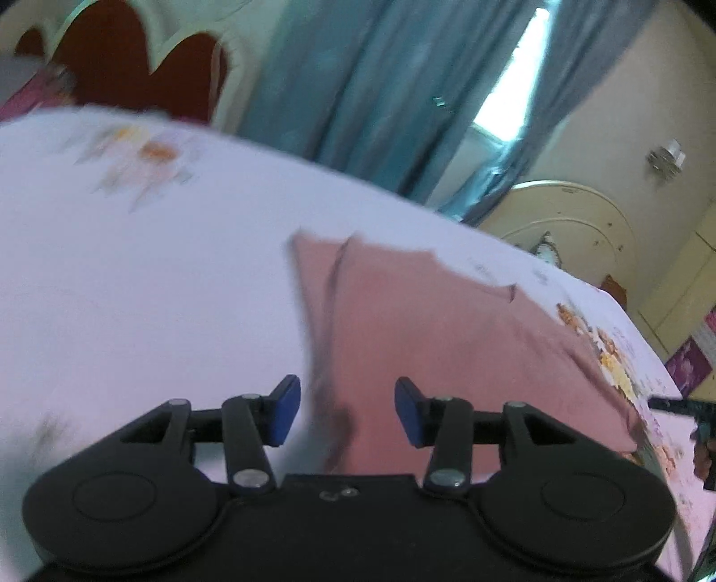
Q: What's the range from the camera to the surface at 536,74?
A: 105.4cm
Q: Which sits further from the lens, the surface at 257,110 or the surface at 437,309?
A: The surface at 257,110
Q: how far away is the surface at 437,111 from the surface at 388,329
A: 124.9cm
